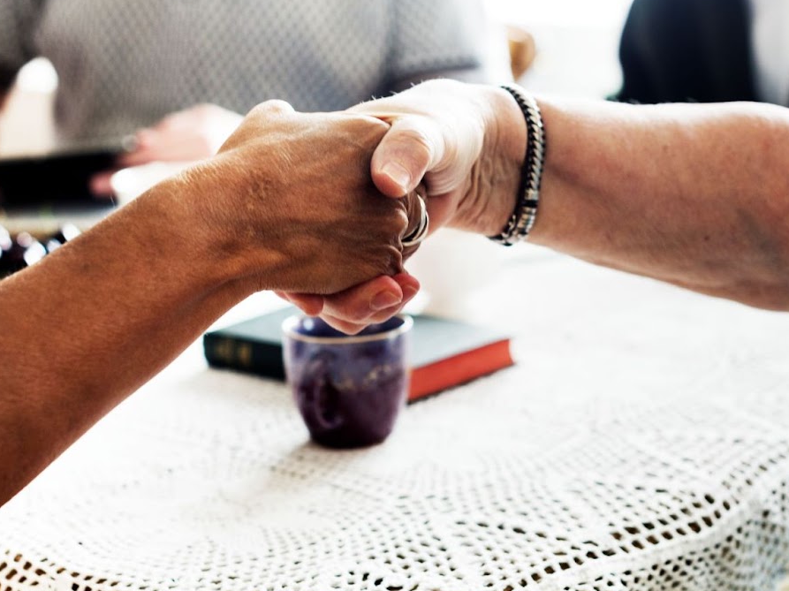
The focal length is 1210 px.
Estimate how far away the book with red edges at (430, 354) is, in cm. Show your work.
Endpoints: (203, 346), (512, 364)
Physical span ≈ 24.0 cm
Apparent span = √((512 - 203)² + (364 - 346)²) = 310 px
Distance = focal length · physical span / apparent span = 1210 · 24.0 / 310 = 93.7 cm
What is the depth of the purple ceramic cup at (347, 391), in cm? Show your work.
Endpoints: (323, 321), (324, 447)
Physical span ≈ 8.4 cm
Apparent span = √((324 - 323)² + (447 - 321)²) = 126 px
Distance = focal length · physical span / apparent span = 1210 · 8.4 / 126 = 80.7 cm
